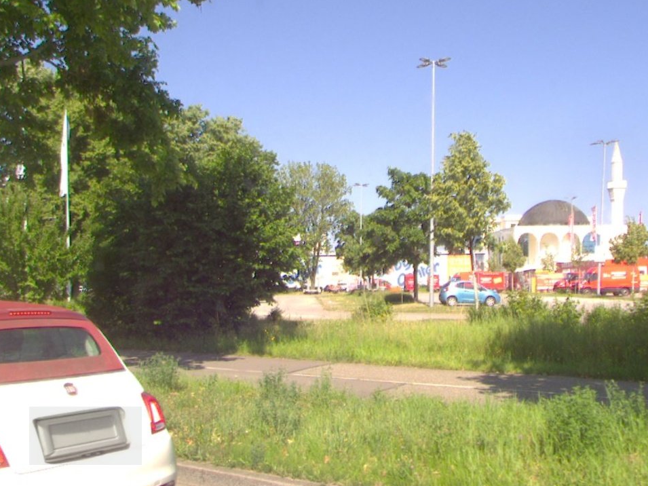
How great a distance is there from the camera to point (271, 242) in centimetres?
1778

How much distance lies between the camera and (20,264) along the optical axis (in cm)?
2311

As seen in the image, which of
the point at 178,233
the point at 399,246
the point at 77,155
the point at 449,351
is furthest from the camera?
the point at 77,155

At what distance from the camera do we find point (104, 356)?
4124 mm

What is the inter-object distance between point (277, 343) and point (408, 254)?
23.7m

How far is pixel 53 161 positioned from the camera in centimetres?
1502

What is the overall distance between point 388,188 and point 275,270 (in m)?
22.5

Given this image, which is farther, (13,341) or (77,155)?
(77,155)

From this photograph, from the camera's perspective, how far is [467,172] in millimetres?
22360

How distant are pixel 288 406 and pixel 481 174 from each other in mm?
16417

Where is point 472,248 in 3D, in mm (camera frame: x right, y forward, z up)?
(4980, 22402, -180)

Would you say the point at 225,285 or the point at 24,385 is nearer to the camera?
the point at 24,385

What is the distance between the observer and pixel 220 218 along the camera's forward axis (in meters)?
17.0

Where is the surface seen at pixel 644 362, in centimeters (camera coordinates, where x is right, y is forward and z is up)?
(529, 1090, -190)

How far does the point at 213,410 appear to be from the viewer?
740 centimetres

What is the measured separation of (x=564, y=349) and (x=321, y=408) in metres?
6.53

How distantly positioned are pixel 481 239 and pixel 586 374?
35.7 feet

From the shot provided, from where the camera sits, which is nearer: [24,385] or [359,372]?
[24,385]

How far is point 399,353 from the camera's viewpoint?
13.8m

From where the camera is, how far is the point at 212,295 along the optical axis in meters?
17.3

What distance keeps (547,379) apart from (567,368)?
76 centimetres

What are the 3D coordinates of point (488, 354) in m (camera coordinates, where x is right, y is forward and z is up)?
(3.36, 13.50, -2.19)

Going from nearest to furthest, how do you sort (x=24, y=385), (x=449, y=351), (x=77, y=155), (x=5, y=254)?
(x=24, y=385)
(x=449, y=351)
(x=5, y=254)
(x=77, y=155)
